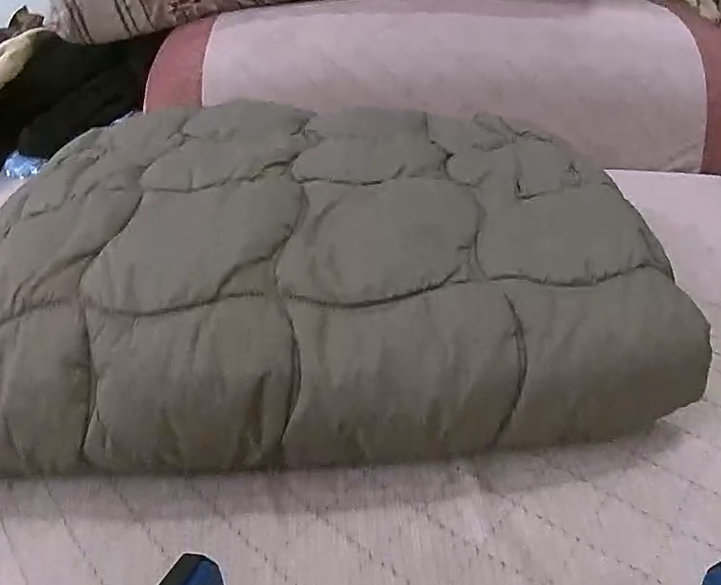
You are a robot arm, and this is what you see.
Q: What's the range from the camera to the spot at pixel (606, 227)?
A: Approximately 29 centimeters.
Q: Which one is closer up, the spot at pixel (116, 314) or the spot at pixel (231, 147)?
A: The spot at pixel (116, 314).
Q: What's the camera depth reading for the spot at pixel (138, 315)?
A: Approximately 25 centimeters.
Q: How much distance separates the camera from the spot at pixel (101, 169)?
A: Approximately 35 centimeters.
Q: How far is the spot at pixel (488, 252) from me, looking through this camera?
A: Approximately 28 centimeters.
